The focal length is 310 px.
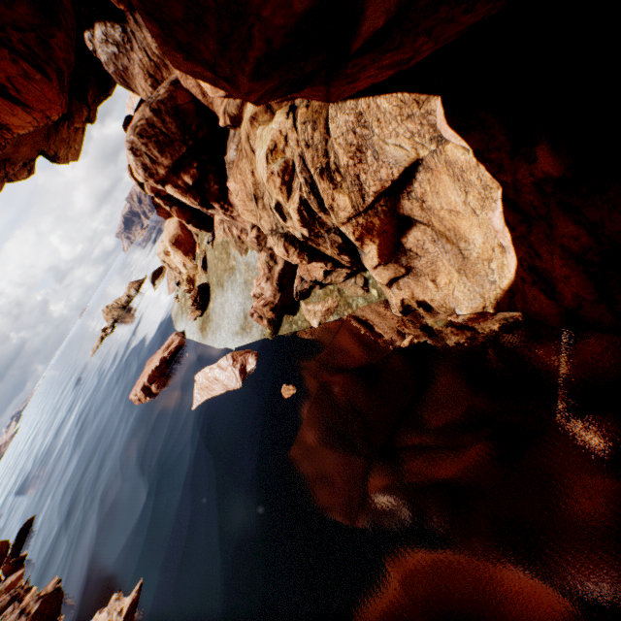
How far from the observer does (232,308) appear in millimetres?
12242

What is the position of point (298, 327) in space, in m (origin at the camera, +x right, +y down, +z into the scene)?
(-0.36, 0.51, 9.29)

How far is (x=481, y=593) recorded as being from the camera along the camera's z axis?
12.1 ft

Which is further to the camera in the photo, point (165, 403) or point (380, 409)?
point (165, 403)

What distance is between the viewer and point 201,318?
15453 mm

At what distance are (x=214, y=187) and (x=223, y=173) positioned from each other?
0.45m

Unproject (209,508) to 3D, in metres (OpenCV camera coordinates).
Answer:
(-2.73, 5.34, 8.36)

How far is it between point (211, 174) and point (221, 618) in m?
9.99

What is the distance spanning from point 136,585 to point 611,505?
1190 centimetres

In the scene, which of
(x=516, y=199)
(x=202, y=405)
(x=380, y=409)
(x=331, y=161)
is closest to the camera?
(x=516, y=199)

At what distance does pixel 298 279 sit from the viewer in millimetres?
8414

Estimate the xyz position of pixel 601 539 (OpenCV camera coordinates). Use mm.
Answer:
(3011, 2377, 3217)

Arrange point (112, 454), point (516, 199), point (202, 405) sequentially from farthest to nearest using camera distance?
point (112, 454), point (202, 405), point (516, 199)

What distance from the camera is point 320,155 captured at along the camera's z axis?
511 cm

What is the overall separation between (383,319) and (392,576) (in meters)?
4.43

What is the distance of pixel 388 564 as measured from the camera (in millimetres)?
4543

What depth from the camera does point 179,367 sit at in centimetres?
1578

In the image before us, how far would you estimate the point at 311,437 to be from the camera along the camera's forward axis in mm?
6852

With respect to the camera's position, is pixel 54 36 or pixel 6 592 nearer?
pixel 54 36

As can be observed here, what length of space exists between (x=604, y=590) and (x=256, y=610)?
219 inches

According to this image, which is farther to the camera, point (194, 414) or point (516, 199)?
point (194, 414)

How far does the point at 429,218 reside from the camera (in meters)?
5.16

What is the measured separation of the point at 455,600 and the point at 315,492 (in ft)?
9.23
